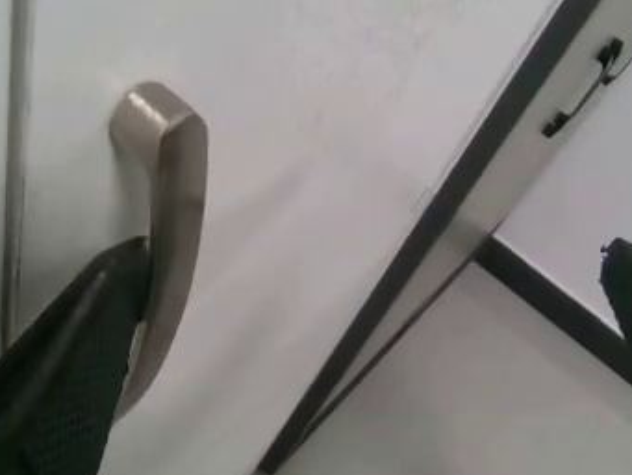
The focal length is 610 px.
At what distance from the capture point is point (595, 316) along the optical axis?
1272mm

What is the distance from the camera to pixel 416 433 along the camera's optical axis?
1092 millimetres

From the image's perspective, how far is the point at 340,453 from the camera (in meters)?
1.002

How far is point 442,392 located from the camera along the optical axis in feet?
3.710

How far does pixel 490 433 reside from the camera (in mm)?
1147

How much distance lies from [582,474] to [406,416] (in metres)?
0.345

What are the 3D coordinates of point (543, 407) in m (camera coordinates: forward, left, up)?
(1.212, -0.470, -0.351)

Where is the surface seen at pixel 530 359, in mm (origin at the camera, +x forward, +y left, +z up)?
(1256, -456, -259)

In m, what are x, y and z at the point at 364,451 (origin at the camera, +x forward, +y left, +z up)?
(1.032, -0.082, -0.376)

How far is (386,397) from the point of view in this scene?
1117 mm

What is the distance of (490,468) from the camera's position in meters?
1.078

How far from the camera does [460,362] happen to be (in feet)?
3.826

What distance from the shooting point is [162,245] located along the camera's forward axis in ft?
0.510
